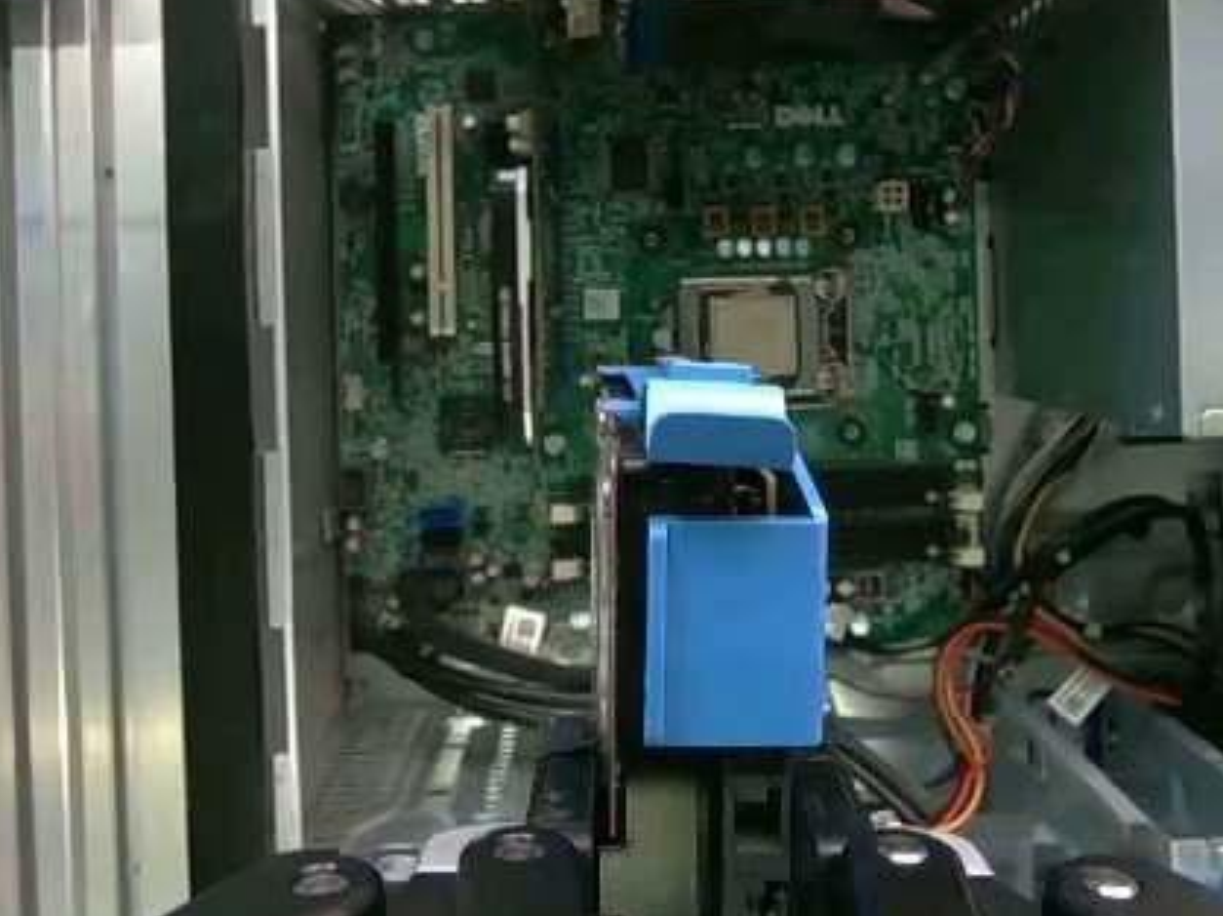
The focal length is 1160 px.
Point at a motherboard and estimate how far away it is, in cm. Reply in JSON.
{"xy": [642, 179], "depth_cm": 43.8}
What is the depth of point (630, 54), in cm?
43.4
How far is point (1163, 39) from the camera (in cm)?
30.4
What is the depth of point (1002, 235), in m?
0.44
